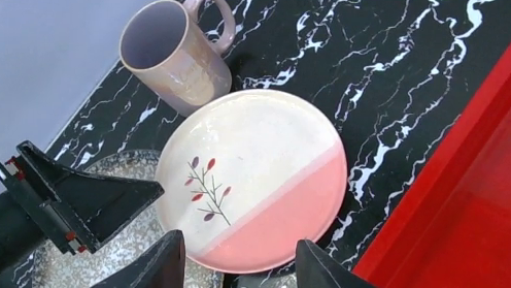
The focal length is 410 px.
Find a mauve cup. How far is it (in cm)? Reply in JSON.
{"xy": [200, 72], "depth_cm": 43.8}
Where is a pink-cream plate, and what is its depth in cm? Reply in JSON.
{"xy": [250, 172], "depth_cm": 43.5}
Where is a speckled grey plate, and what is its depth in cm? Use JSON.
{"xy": [63, 276], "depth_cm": 51.0}
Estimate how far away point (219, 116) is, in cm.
47.1
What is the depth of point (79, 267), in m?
0.504
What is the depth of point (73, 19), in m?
0.582
